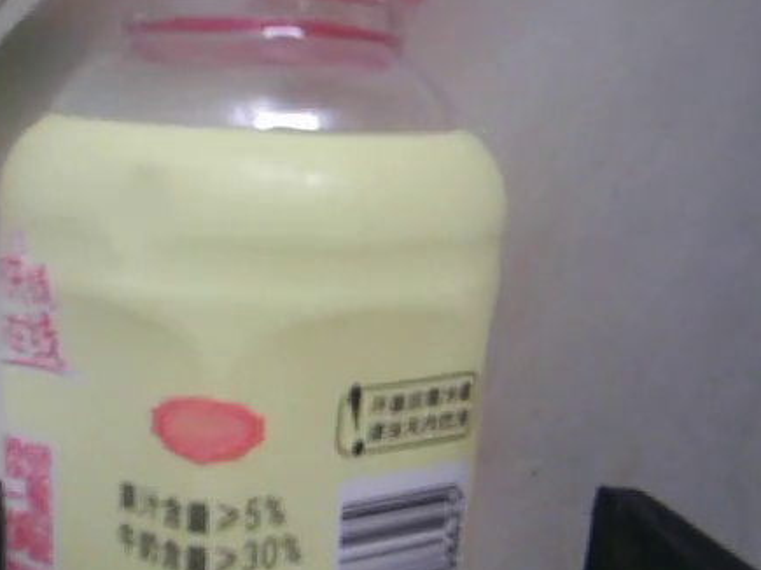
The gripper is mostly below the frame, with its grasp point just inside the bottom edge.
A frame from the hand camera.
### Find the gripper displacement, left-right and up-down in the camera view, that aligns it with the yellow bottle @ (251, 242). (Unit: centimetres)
1 centimetre to the left / 5 centimetres up

